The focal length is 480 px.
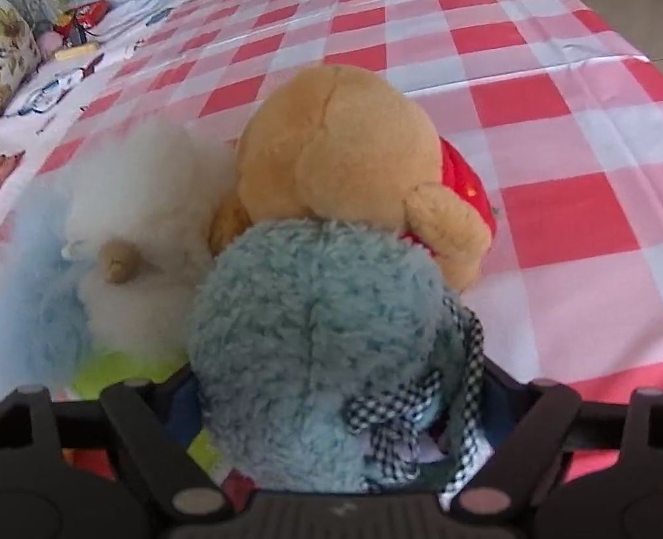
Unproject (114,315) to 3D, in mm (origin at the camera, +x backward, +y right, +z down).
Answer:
(-133, -64, 14)

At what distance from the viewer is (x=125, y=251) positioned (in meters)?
0.132

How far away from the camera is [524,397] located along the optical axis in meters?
0.088

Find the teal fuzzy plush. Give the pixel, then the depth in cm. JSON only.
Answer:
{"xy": [320, 329], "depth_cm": 9.9}

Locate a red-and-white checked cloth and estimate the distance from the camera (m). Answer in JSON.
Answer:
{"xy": [574, 101], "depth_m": 0.232}

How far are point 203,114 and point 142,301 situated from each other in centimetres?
26.7

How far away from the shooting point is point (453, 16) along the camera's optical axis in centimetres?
35.6

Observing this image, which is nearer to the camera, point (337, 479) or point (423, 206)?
point (337, 479)

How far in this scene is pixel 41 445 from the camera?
0.064 m

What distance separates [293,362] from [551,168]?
0.165 meters

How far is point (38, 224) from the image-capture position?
16.0cm

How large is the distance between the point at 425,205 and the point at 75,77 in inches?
47.00

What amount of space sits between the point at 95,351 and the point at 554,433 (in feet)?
0.407

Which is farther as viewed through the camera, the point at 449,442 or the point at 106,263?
the point at 106,263

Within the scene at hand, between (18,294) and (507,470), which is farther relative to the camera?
(18,294)

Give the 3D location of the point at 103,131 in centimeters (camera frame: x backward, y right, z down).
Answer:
(-42.3, -22.2, -13.1)

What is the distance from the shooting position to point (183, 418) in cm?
9.8

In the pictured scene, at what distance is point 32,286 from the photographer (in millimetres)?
141

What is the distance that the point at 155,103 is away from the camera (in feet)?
1.380
